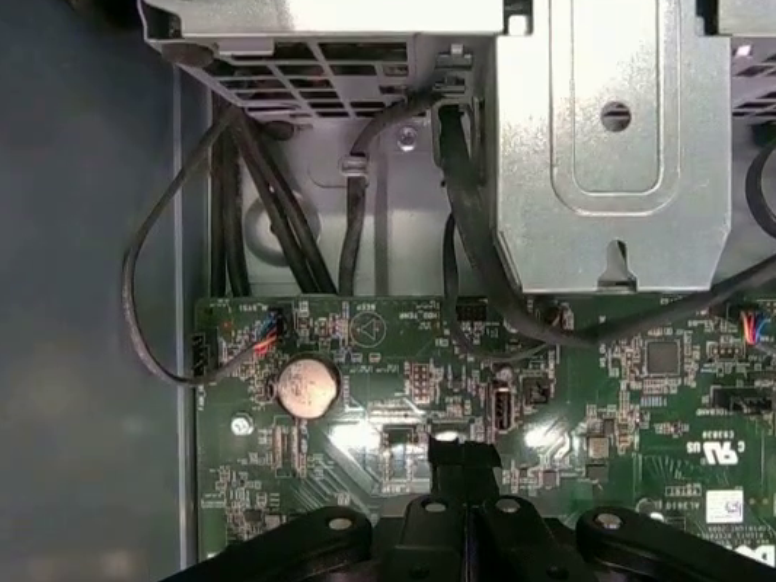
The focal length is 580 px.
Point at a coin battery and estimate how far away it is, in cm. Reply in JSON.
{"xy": [307, 386], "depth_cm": 19.5}
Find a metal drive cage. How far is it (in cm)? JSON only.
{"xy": [612, 136], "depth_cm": 11.8}
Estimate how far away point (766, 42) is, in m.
0.125
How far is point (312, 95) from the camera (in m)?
0.172
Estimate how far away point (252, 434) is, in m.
0.201
